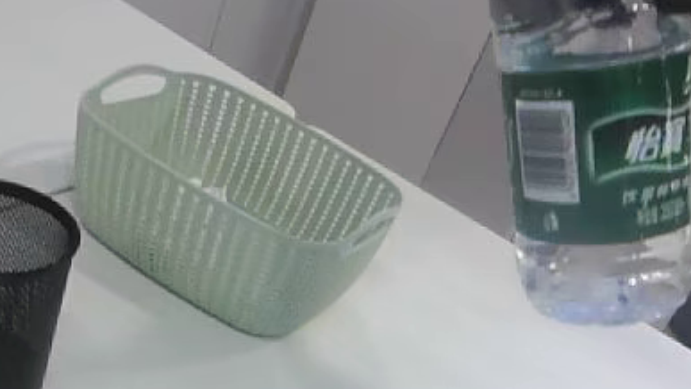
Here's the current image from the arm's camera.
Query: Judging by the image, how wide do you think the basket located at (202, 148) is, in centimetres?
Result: about 20.4 centimetres
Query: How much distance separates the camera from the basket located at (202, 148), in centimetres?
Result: about 69.1 centimetres
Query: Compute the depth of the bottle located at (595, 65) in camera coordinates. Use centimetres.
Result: about 25.4 centimetres
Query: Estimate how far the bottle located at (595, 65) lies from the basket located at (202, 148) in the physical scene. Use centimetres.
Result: about 49.4 centimetres
